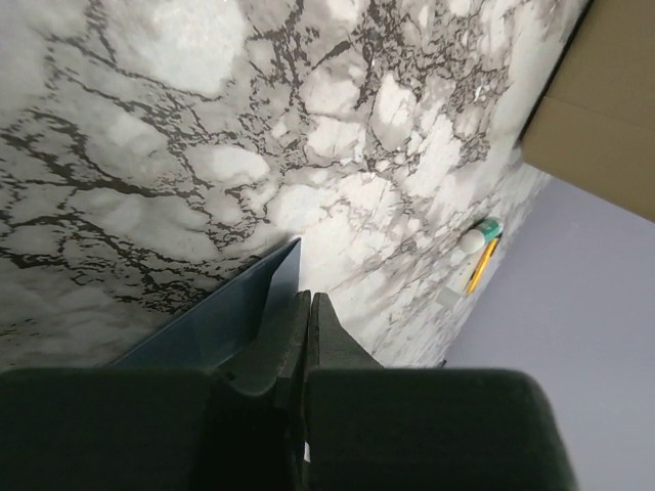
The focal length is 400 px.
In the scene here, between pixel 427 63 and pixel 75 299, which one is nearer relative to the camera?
pixel 75 299

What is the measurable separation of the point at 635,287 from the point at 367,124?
2.663 ft

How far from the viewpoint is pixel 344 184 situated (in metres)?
0.147

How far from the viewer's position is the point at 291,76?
9.9 cm

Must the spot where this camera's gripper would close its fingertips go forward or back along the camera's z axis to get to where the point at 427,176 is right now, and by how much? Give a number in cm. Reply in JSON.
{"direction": "forward", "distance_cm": 6.3}

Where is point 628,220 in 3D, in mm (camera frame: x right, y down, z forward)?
(545, -55, 726)

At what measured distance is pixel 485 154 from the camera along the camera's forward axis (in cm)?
28.3

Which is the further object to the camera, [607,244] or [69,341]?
[607,244]

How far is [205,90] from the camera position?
0.269 feet

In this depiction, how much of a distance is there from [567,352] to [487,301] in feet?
0.580

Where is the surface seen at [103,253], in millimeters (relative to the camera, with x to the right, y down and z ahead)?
(-47, 1, 82)

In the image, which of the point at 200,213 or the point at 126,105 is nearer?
the point at 126,105

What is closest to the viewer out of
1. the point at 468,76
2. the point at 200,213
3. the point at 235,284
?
the point at 200,213

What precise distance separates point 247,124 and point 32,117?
0.044 m

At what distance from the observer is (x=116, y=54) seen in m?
0.065

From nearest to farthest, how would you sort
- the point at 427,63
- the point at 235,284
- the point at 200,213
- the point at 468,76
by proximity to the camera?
1. the point at 200,213
2. the point at 235,284
3. the point at 427,63
4. the point at 468,76

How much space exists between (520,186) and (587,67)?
0.709ft

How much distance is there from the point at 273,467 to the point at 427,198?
18.9cm

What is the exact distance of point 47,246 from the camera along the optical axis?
7.2 centimetres

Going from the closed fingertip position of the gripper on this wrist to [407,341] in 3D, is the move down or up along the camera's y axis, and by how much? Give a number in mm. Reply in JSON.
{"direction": "down", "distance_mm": 76}

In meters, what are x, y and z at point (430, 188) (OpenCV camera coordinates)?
(0.056, -0.035, 0.227)

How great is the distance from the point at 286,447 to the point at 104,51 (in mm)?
69

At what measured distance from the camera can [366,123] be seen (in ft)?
0.452

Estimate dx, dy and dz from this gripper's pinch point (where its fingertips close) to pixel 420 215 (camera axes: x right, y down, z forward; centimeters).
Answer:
(5.9, -3.9, 8.6)

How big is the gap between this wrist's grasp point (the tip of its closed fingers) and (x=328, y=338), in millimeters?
52

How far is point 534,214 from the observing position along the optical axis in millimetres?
793

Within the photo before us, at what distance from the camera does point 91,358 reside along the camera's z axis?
9.4 centimetres
